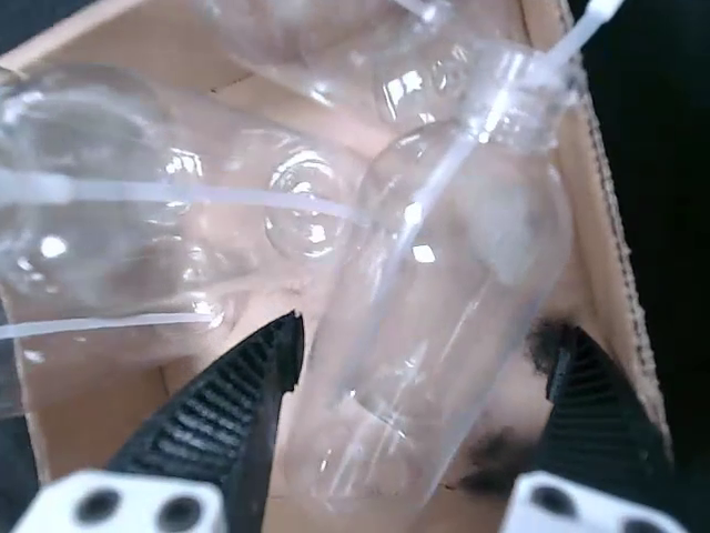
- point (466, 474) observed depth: 15.1cm
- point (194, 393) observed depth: 10.0cm
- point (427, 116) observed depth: 13.9cm
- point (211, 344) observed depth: 17.9cm
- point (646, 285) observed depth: 12.6cm
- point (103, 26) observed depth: 13.1cm
